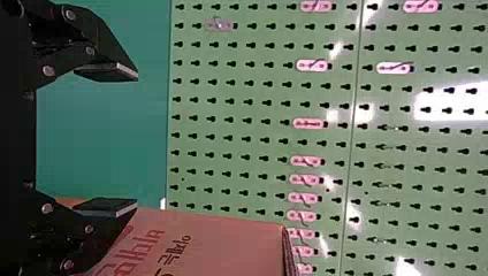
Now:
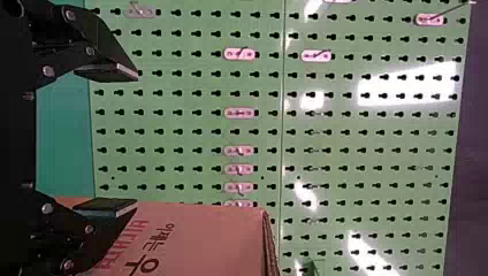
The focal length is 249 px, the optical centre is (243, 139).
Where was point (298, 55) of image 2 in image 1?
[373, 67]
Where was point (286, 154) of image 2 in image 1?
[354, 168]
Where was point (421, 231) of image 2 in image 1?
out of view
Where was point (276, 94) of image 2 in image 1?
[347, 107]
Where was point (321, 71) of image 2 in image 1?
[398, 84]
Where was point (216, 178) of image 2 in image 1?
[281, 187]
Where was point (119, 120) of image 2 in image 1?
[192, 125]
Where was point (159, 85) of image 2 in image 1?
[231, 94]
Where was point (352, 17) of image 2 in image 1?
[436, 28]
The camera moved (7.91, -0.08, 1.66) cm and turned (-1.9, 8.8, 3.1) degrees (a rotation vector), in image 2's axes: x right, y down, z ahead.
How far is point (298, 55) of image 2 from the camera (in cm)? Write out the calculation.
Same point in image 1: (373, 67)
Lens distortion: small
With the camera's turn undone = (373, 67) rotated by (1.9, -8.8, -3.1) degrees = (325, 57)
Shift in x = 325 - 298 = 27 px
Pixels from centre = 325 - 243 = 82 px
Depth = (focal length · move right - pixels from centre · move ahead) / shift = (249 · 7.91 - 82 · 1.66) / 27 = (1969.59 - 136.12) / 27 = 1833.47 / 27 = 67.9 cm
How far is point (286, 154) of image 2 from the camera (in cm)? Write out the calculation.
Same point in image 1: (354, 168)
Lens distortion: small
With the camera's turn undone = (354, 168) rotated by (1.9, -8.8, -3.1) degrees = (312, 154)
Shift in x = 312 - 286 = 26 px
Pixels from centre = 312 - 243 = 69 px
Depth = (focal length · move right - pixels from centre · move ahead) / shift = (249 · 7.91 - 69 · 1.66) / 26 = (1969.59 - 114.54) / 26 = 1855.05 / 26 = 71.3 cm
